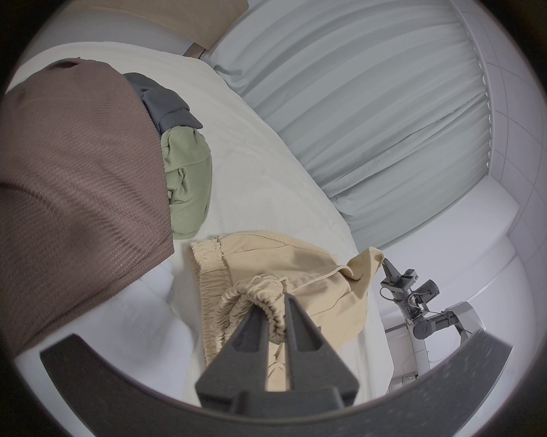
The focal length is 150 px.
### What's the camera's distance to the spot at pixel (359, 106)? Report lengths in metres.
0.790

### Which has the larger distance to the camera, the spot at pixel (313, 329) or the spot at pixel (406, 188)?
spot at pixel (406, 188)

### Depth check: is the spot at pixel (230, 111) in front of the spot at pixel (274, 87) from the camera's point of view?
Yes

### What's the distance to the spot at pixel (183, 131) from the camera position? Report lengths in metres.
0.136

